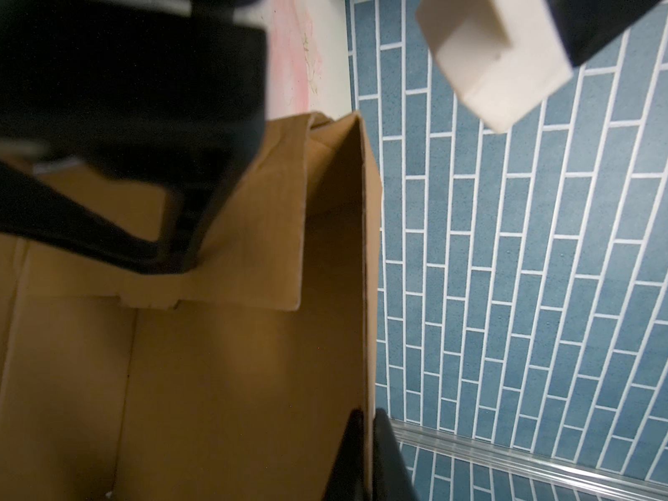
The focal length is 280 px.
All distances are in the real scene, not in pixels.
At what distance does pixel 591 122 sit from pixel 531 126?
75mm

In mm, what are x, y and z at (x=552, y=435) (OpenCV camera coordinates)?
(467, 369, 540)

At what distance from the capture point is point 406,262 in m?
0.56

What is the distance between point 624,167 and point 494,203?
175mm

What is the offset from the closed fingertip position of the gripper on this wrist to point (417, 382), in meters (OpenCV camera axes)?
(0.189, 0.238, 0.547)

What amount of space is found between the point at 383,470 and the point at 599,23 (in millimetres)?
101

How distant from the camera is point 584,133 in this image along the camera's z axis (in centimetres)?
37.8

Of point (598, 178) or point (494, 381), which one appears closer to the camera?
point (598, 178)

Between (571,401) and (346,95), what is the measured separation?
26.97 inches

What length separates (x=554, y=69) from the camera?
59 millimetres

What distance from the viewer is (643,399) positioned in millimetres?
446

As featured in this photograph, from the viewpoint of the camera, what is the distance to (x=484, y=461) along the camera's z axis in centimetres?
59.7

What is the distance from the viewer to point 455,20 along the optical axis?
59 mm

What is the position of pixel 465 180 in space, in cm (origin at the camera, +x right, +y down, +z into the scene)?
(22.6, -11.1, 46.4)

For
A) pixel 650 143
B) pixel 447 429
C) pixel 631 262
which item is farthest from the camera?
pixel 447 429

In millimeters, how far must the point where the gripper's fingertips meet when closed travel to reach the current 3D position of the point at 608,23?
113

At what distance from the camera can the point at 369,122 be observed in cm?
50.4

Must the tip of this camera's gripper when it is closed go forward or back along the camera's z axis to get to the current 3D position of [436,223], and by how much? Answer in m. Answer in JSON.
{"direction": "forward", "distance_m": 0.414}

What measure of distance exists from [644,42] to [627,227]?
22.9cm

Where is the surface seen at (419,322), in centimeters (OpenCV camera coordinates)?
(18.6, 14.4, 58.4)

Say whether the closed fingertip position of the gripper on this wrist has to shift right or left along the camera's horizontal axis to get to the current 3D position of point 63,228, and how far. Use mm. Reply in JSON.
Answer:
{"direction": "left", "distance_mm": 68}

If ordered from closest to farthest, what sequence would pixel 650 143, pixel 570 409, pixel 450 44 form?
pixel 450 44 < pixel 650 143 < pixel 570 409

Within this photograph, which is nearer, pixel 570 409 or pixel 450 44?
pixel 450 44

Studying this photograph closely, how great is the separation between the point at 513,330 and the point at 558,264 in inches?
5.72

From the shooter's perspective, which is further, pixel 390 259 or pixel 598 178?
pixel 390 259

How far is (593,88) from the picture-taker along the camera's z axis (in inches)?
14.18

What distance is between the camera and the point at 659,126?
0.34 meters
